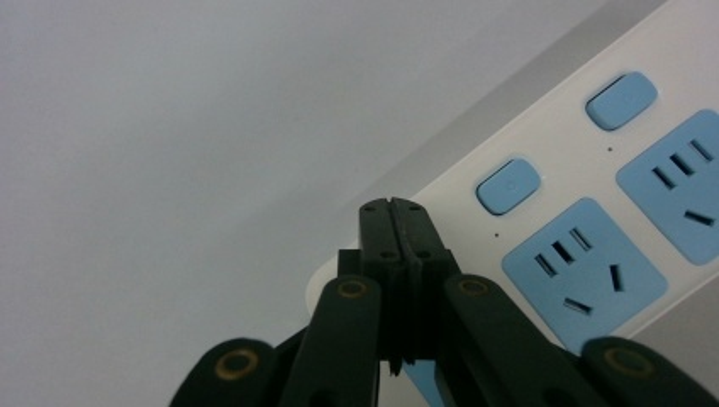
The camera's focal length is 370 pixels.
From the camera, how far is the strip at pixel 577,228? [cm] around 10.9 cm
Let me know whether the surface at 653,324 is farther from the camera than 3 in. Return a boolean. true
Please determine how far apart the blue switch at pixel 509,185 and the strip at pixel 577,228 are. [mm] around 23 mm
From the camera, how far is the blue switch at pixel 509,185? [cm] around 11.2 cm
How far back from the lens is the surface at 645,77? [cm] around 10.8 cm
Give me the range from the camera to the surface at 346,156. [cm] around 15.3 cm
